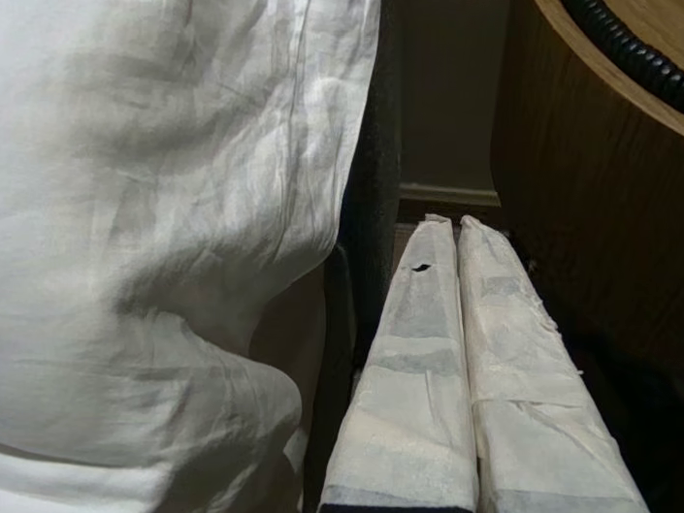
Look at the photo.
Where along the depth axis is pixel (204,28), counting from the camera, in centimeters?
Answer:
27.1
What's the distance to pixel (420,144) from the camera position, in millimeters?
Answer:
909
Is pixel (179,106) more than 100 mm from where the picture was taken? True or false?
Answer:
true
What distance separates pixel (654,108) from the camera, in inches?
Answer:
10.6
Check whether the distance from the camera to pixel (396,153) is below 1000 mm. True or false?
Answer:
true
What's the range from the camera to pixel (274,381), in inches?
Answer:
11.5
